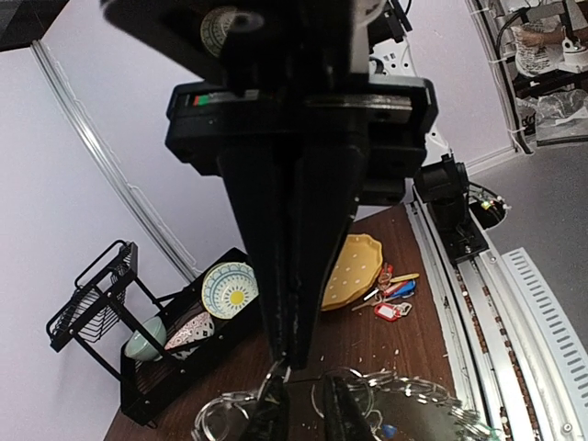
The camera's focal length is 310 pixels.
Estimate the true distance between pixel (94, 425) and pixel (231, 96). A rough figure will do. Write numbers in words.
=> Seven hundred fifty-six millimetres
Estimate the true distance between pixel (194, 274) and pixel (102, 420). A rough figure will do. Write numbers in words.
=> Five hundred fifty-four millimetres
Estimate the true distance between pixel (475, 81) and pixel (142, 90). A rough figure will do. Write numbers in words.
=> Eight hundred five millimetres
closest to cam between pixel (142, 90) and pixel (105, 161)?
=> Pixel (142, 90)
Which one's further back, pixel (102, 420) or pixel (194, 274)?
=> Pixel (194, 274)
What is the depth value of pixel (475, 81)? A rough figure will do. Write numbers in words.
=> Five hundred sixty millimetres
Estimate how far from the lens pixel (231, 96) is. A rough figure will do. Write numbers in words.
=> Ninety-seven millimetres
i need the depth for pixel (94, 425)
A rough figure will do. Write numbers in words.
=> Four hundred eighty-one millimetres
